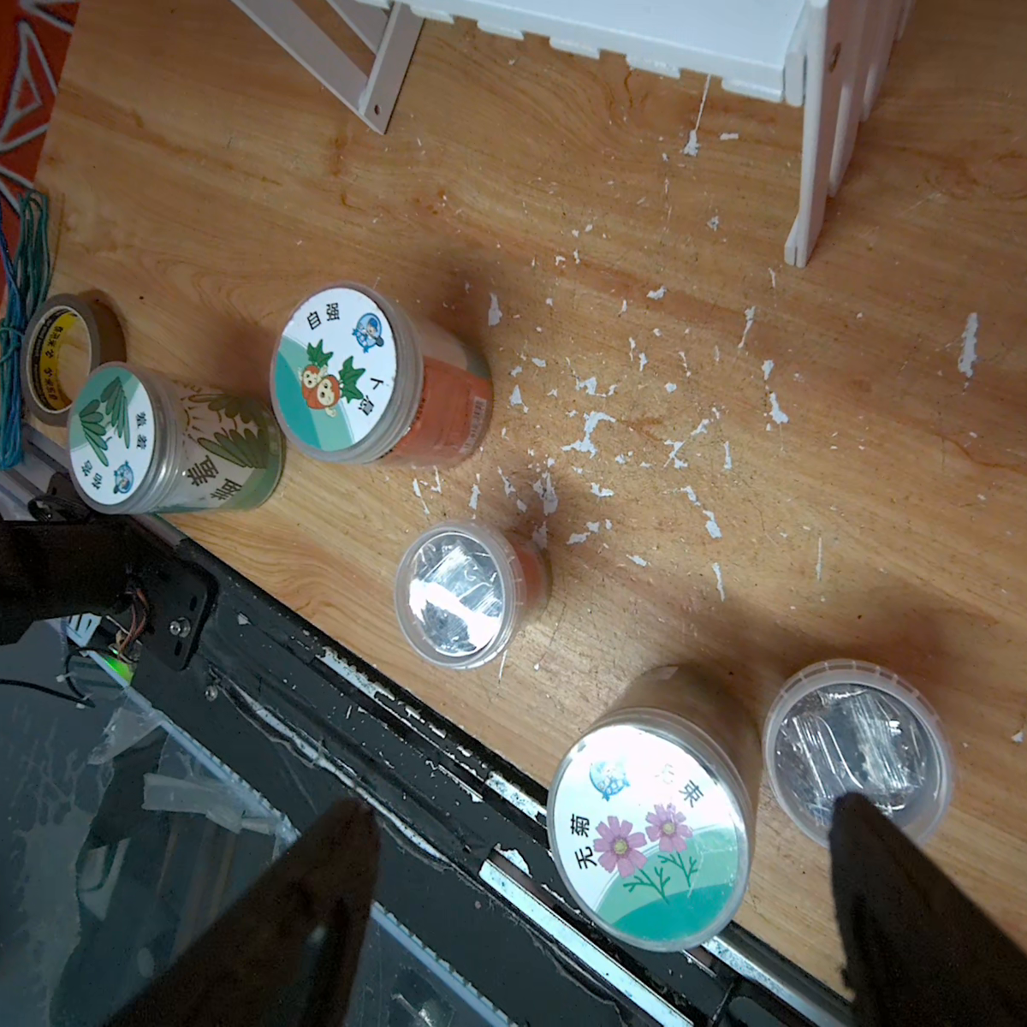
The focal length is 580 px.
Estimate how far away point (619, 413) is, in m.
0.326
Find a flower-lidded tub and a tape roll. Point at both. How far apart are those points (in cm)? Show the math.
Flower-lidded tub: pixel (652, 800), depth ≈ 22.8 cm
Tape roll: pixel (76, 336), depth ≈ 47.6 cm
Gap in the image plane ≈ 51.2 cm
Depth gap = 47.6 − 22.8 = 24.8 cm
Distance = √(gap in the image plane² + depth gap²) = √(51.2² + 24.8²) = 56.9 cm
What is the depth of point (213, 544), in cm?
42.5
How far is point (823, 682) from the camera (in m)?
0.229
